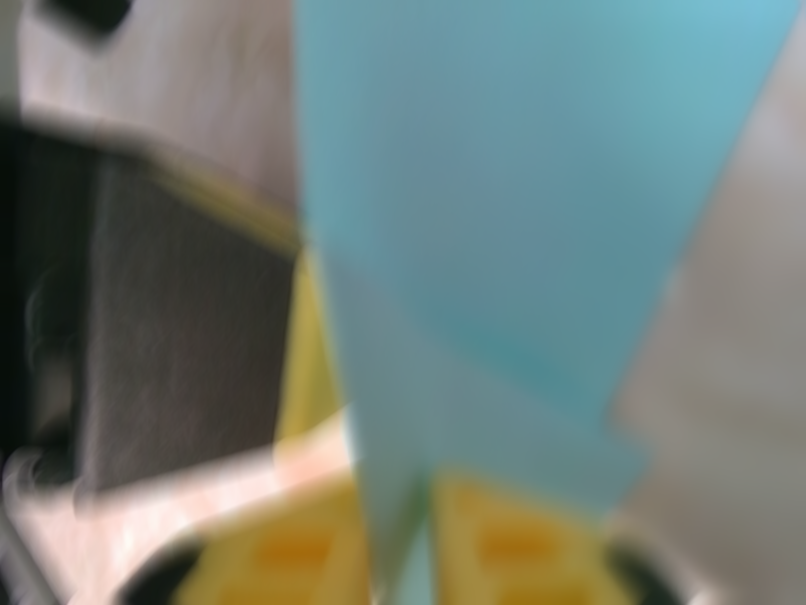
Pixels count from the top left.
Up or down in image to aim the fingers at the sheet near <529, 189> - up
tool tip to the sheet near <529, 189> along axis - 1.5 inches
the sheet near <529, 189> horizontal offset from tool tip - 1.1 inches to the right
